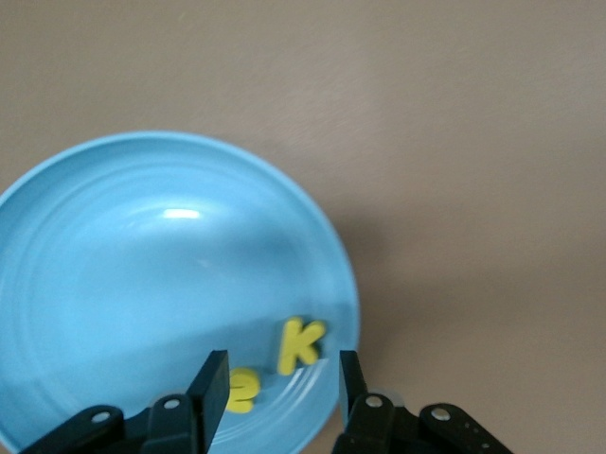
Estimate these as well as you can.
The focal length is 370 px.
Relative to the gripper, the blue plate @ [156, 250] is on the left.
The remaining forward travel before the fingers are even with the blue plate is 0.041 metres.
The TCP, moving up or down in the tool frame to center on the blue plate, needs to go 0.048 metres up.
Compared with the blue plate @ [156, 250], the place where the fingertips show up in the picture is lower.
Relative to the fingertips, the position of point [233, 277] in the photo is higher.
